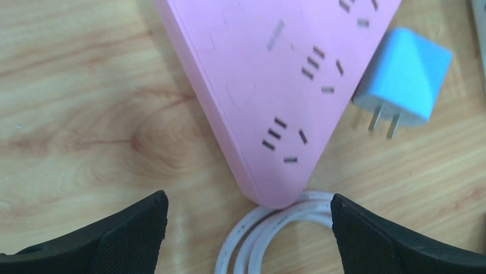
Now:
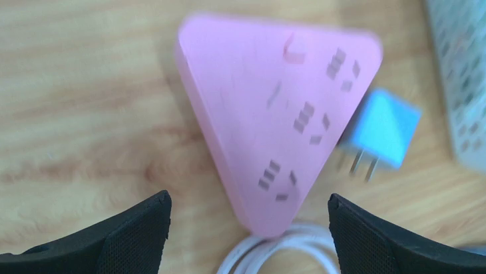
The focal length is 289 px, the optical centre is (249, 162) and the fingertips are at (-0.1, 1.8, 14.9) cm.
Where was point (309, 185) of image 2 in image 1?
[322, 145]
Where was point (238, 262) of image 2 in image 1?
[244, 238]
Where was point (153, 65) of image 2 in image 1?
[132, 15]
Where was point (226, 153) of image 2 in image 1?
[222, 114]
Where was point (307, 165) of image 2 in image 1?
[319, 121]
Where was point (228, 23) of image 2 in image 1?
out of view
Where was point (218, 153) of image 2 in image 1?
[214, 115]
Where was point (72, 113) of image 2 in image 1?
[41, 76]
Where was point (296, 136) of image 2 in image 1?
[304, 87]
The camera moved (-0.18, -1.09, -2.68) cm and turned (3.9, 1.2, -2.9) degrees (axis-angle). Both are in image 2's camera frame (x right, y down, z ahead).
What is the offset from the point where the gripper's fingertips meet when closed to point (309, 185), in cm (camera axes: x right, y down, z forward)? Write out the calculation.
Match in image 1: (322, 145)
Lens distortion: small
Corrected for the turn = (322, 145) rotated by (-3.9, -1.2, 2.9) degrees = (316, 168)
Parallax in y = 168 - 185 = -17 px
Pixels from centre = 168 - 162 = 6 px
Depth = (focal length * move down - pixels from centre * move ahead) / parallax = (289 * (-1.09) - 6 * (-2.68)) / (-17) = (-315.01 - (-16.08)) / (-17) = -298.93 / (-17) = 17.6 cm
Right of the camera = (x - centre x) * depth / focal length = (309 - 249) * 17.6 / 289 = 3.7 cm
Down from the camera = (y - centre y) * depth / focal length = (185 - 162) * 17.6 / 289 = 1.4 cm
From the fingertips = (right, down, depth) - fingertips = (3.7, 1.4, 17.6) - (-0.1, 1.8, 14.9) = (3.8, -0.4, 2.7) cm
Between the fingers? no
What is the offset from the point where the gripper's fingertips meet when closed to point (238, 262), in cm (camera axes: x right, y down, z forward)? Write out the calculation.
Match in image 1: (244, 238)
Lens distortion: small
Corrected for the turn = (244, 238) rotated by (-3.9, -1.2, 2.9) degrees = (233, 259)
Parallax in x = 233 - 238 = -5 px, too small to triangulate
Depth by eye ≈ 19.6 cm
Right of the camera = (x - centre x) * depth / focal length = (238 - 249) * 19.6 / 289 = -0.7 cm
Down from the camera = (y - centre y) * depth / focal length = (262 - 162) * 19.6 / 289 = 6.8 cm
From the fingertips = (right, down, depth) - fingertips = (-0.7, 6.8, 19.6) - (-0.1, 1.8, 14.9) = (-0.6, 5.0, 4.7) cm
Between the fingers? no
